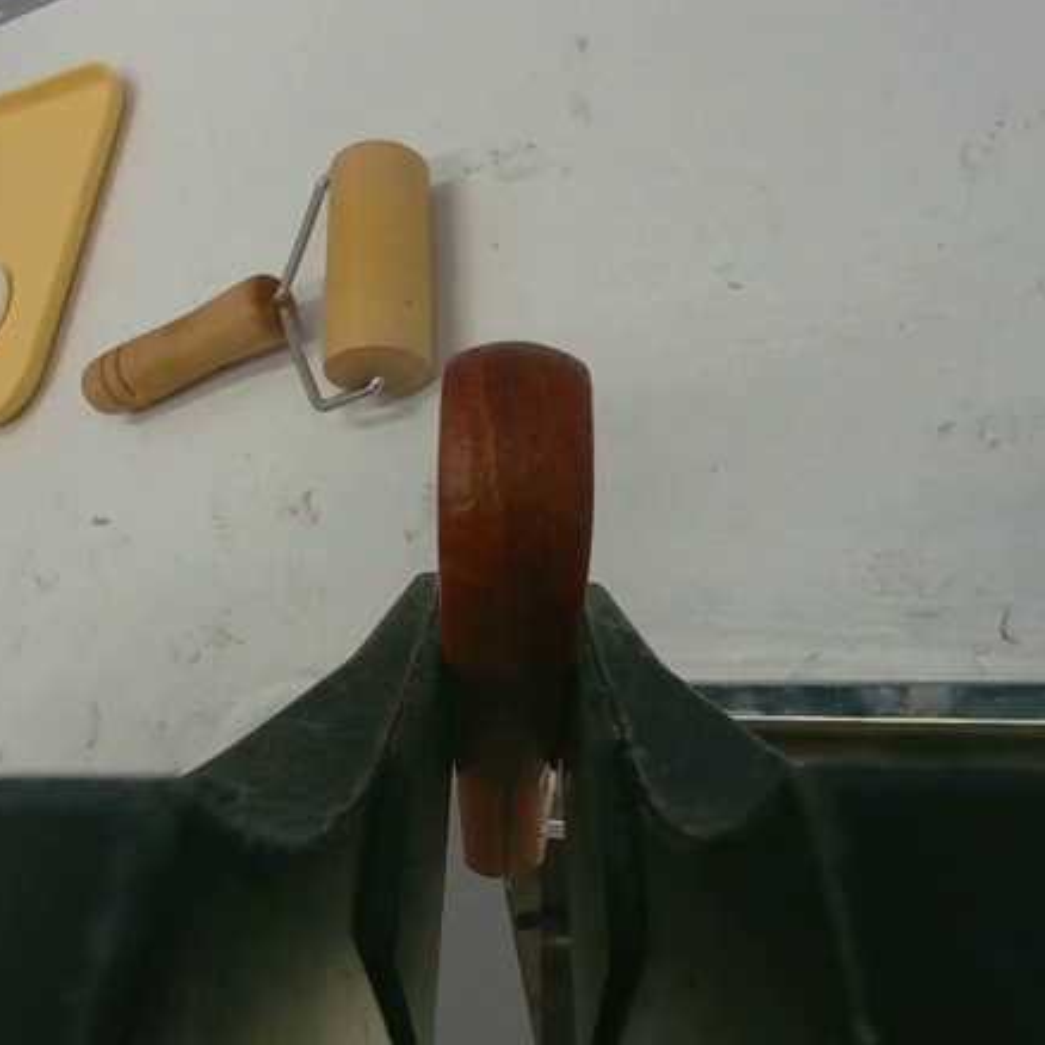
<question>If a box is put right beside the wooden rolling pin @ <230, 330> on its left-hand side in the picture, is it horizontally closer to the reddish-brown wooden handle @ <518, 387> than the wooden rolling pin @ <230, 330> is?</question>
<answer>No.</answer>
<question>A rangefinder aimed at the reddish-brown wooden handle @ <518, 387> accidentally measured the roller @ <370, 196> instead. Is the resulting reading for the reddish-brown wooden handle @ <518, 387> too low or too high?</question>
<answer>Too high.</answer>
<question>To make the roller @ <370, 196> as far from the camera as the reddish-brown wooden handle @ <518, 387>, which way would the roller @ <370, 196> need to move, away from the camera or toward the camera?</question>
<answer>Toward the camera.</answer>
<question>If a tape measure were stretched from the wooden rolling pin @ <230, 330> to the reddish-brown wooden handle @ <518, 387>, which way would it unroll in the image, right or left?</question>
<answer>Right.</answer>
